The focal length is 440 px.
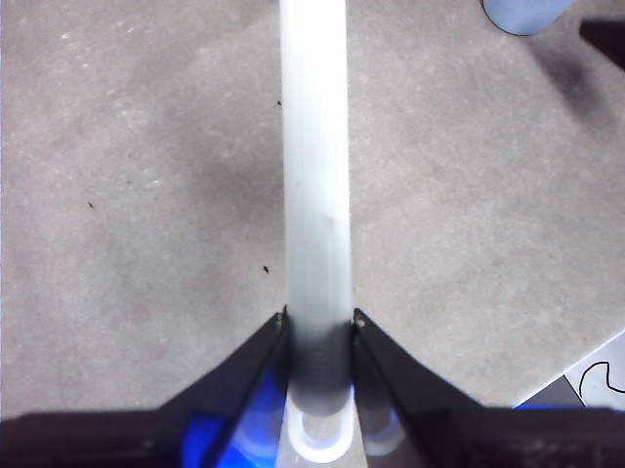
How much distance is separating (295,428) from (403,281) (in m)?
0.183

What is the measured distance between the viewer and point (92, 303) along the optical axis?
28.3cm

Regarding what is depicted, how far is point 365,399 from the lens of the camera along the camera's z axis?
0.348ft

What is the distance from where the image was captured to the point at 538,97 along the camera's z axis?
12.91 inches

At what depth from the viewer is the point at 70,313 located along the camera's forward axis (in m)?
0.281

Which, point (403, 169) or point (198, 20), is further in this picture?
point (198, 20)

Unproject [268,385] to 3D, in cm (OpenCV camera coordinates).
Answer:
(-1.2, 3.4, 9.9)

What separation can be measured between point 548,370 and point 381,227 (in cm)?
13.8

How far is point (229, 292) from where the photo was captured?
28.7 cm

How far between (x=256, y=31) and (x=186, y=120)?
0.288ft

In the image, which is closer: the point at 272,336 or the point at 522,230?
the point at 272,336

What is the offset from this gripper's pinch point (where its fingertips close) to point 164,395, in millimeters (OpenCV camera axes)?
(-94, 71, 138)

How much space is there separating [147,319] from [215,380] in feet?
0.698

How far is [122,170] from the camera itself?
0.999ft

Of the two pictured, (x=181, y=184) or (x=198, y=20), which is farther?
(x=198, y=20)

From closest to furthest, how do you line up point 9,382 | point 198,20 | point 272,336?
point 272,336 → point 9,382 → point 198,20

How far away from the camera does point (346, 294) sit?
117 mm

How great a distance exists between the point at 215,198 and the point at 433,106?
170 mm

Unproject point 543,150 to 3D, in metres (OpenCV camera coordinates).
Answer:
(0.159, -0.060, 0.318)

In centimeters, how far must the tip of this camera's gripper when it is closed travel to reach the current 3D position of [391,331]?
16.2

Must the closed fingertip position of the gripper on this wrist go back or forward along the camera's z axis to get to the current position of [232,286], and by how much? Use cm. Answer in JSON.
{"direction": "forward", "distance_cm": 15.5}

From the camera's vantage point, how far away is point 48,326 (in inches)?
10.97

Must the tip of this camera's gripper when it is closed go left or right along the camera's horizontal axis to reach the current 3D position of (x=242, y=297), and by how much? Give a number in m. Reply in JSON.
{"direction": "left", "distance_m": 0.050}

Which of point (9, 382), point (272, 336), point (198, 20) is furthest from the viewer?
point (198, 20)

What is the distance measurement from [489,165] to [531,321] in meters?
0.110

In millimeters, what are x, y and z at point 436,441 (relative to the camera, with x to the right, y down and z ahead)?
(17, 30, 64)

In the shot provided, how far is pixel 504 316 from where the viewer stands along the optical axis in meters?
0.289
